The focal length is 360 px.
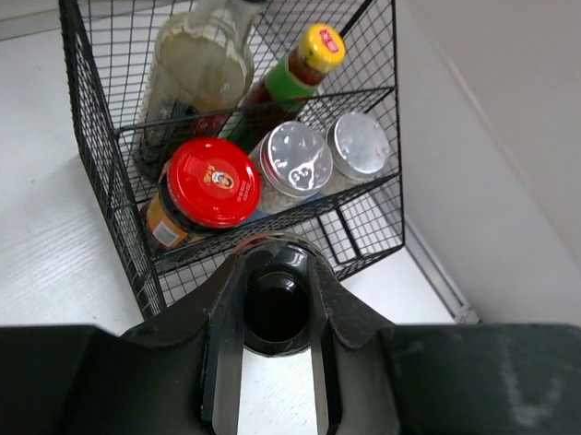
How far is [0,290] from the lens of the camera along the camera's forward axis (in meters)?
0.311

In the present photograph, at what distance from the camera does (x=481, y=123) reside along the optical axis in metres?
0.497

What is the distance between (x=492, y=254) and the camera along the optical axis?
553 millimetres

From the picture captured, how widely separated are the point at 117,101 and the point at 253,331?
0.358 m

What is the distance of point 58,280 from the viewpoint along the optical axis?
0.333m

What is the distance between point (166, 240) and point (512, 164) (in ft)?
1.531

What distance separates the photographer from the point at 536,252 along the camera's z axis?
1.708 feet

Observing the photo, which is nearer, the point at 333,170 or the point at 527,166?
the point at 333,170

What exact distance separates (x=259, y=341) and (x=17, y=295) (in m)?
0.293

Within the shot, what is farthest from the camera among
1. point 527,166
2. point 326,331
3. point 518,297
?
point 518,297

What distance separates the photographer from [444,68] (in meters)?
0.496

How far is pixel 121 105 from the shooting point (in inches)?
15.64

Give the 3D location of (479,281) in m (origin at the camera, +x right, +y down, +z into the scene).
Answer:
(0.309, 0.105, 0.583)

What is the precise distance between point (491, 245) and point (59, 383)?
61.2cm

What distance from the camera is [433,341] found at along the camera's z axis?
0.107 feet

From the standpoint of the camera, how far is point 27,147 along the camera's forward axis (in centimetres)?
35.2

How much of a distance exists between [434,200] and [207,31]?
45.6cm

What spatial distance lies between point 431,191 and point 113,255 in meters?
0.457

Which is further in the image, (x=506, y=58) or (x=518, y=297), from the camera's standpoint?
(x=518, y=297)

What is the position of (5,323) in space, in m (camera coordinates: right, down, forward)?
(-0.244, 0.091, 0.307)

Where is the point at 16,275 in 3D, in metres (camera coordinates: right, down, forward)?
(-0.244, 0.051, 0.320)

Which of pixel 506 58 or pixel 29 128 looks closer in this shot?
pixel 29 128

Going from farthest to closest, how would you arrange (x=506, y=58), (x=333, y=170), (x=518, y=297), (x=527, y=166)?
(x=518, y=297) > (x=527, y=166) > (x=506, y=58) > (x=333, y=170)
